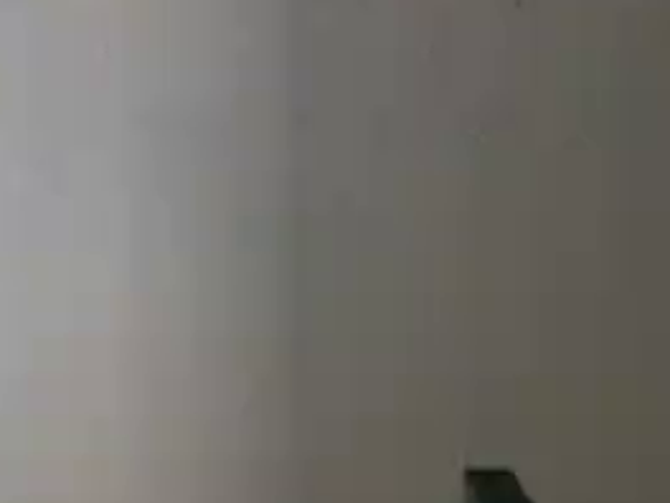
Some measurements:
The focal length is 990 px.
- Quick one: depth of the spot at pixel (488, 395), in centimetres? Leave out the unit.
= 61.2
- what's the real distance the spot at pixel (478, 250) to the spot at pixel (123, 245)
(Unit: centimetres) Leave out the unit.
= 21.3
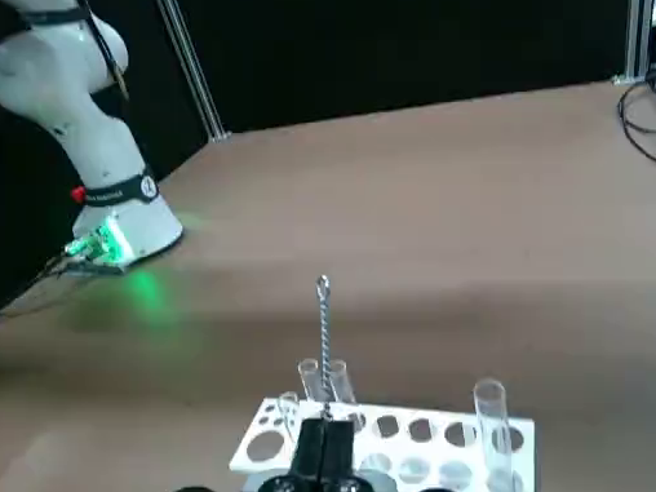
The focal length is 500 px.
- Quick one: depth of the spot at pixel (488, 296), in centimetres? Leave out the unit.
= 61.5
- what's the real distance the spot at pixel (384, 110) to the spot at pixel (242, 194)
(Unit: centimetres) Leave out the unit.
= 50.4
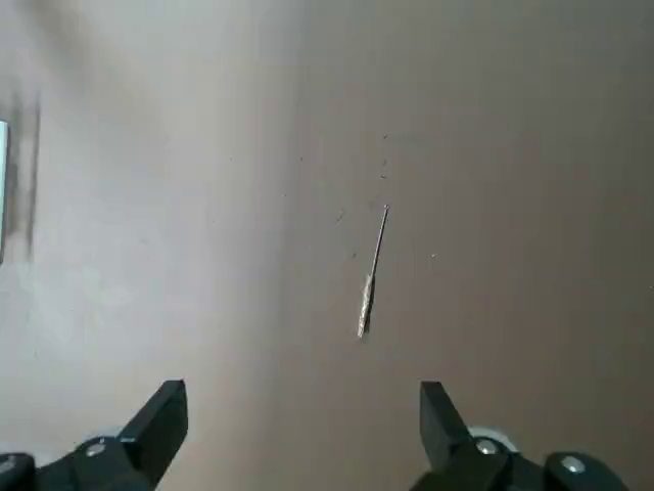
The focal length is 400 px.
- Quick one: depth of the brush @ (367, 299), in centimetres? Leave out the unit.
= 58.3
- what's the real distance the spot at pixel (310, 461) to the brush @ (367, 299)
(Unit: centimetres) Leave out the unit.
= 27.1
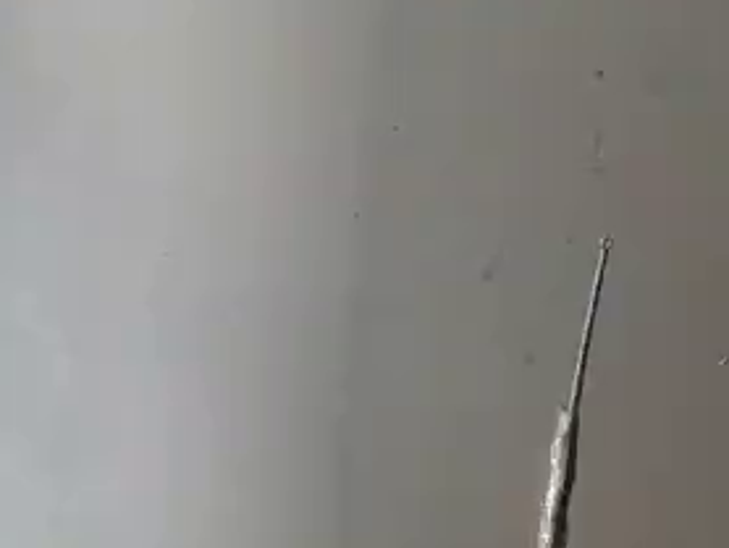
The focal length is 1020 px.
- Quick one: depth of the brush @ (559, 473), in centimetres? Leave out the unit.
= 59.0
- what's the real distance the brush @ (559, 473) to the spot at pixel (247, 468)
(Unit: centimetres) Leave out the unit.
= 18.7
